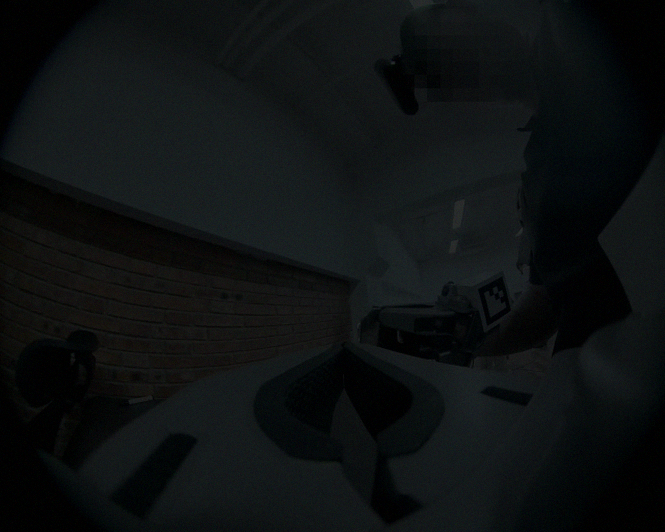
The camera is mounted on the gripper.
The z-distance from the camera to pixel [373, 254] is 1.46 m.
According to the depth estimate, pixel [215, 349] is 0.53 m from the camera.
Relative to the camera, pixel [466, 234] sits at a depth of 4.39 m.
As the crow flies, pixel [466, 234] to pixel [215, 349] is 6.45 m.
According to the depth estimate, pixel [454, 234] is 4.32 m from the camera.
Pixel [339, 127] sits 1.47 m from the camera.
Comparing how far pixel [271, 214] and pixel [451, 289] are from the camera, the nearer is pixel [451, 289].
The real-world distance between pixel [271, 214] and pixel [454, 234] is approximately 5.54 m.
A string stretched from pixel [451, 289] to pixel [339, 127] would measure 2.07 m.
